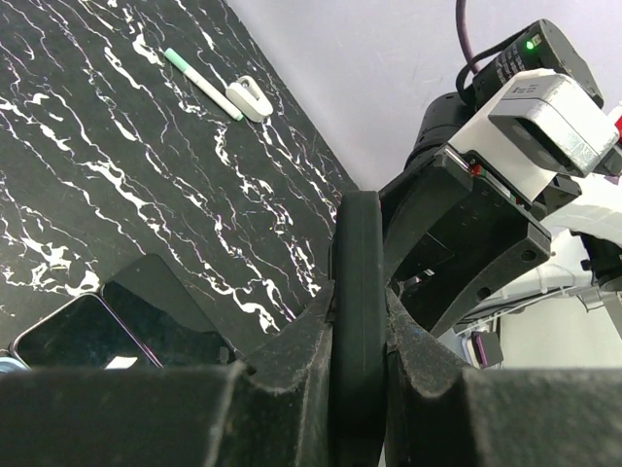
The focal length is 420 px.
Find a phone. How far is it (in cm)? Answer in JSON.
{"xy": [145, 296], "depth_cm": 39.5}
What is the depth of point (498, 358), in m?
0.96
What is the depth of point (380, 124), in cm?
77.9
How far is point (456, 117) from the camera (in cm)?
28.4
